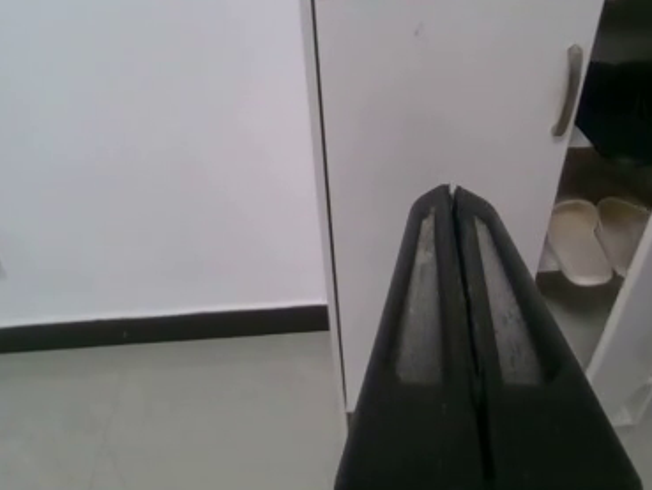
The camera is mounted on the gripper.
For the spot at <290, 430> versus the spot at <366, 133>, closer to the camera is the spot at <366, 133>.
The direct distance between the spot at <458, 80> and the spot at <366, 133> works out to 9.6 cm.
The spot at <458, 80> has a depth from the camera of 50.2 cm.
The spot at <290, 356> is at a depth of 113.3 cm.
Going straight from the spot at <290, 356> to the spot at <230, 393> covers 12.7 cm.
